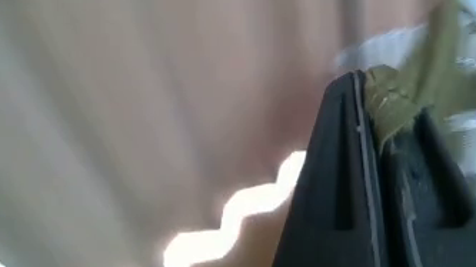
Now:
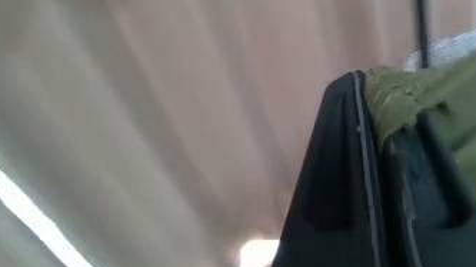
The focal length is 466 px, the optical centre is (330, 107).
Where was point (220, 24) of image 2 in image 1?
[147, 14]
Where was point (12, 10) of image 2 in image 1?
out of view
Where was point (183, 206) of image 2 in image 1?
[105, 203]
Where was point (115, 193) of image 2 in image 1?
[28, 190]
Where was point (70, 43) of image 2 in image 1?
out of view
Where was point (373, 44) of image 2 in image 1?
[305, 40]
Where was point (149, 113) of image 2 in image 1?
[68, 104]
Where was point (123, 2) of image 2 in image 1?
out of view
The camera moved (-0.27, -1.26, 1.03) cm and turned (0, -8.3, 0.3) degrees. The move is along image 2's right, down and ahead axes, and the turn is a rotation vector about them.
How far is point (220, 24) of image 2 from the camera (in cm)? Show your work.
Match in image 1: (147, 14)
Lens distortion: small
With the camera's turn undone = (147, 14) rotated by (0, 8.3, -0.3) degrees = (221, 19)
Parallax in y = 19 - 24 = -5 px, too small to triangulate
Depth ≈ 81.0 cm
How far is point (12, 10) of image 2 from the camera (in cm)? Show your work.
Match in image 1: out of view, so can't triangulate
Depth ≈ 61.2 cm
